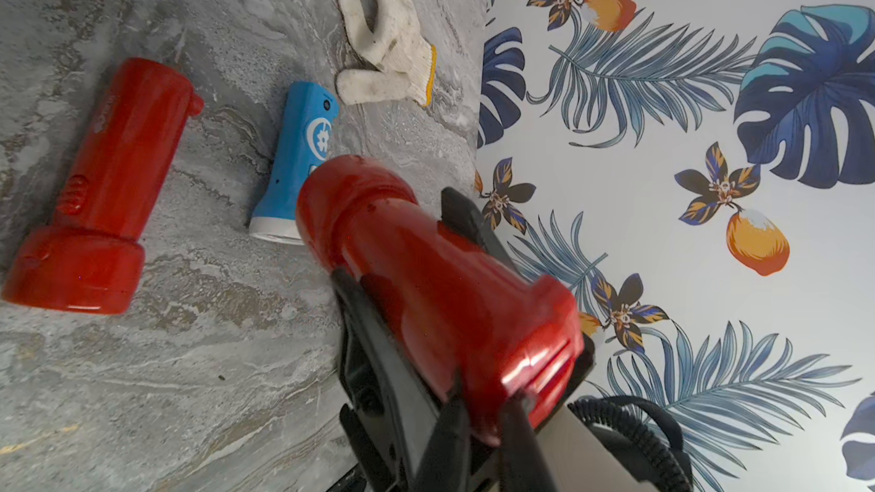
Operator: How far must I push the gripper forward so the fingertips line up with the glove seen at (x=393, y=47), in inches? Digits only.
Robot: 14.3
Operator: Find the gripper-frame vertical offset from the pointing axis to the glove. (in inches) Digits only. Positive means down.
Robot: -0.8
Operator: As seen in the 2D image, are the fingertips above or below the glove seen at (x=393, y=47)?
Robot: below
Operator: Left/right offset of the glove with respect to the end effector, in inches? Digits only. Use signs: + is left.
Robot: +3.6
